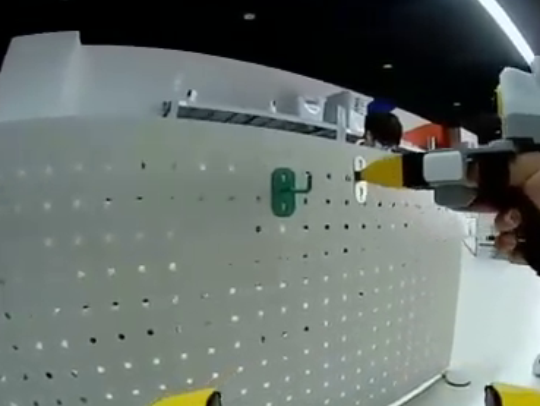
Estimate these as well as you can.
distance camera the green hook @ [289, 189]
Measure in inches. Tell me briefly.
=> Roughly 11.2 in from the viewpoint.
Give me the depth of the white pegboard plate @ [171, 286]. Measure in inches. Tell me briefly.
=> Somewhere near 9.4 in.
Where along the depth axis is the point at [327, 349], counting from the camera (inches)? Answer in a sentence.
=> I'd estimate 12.2 in.
What's the z-distance of the point at [313, 79] from the camera (inches)? Answer in a sentence.
=> It's roughly 130.7 in from the lens.
Looking at this photo, is the point at [340, 378] or the point at [221, 56] farther from where the picture was taken? Tell me briefly.
=> The point at [221, 56].
From where the camera sits, does the point at [417, 30] lie nearer than the point at [274, 183]? Yes or no?
=> No
Quick one: depth of the point at [359, 283] (inches)? Tell me briefly.
=> Depth: 13.0 in.
what is distance between the point at [327, 349] and the green hook @ [289, 189]
Measure in inches. Tell me briefly.
=> 7.0 in
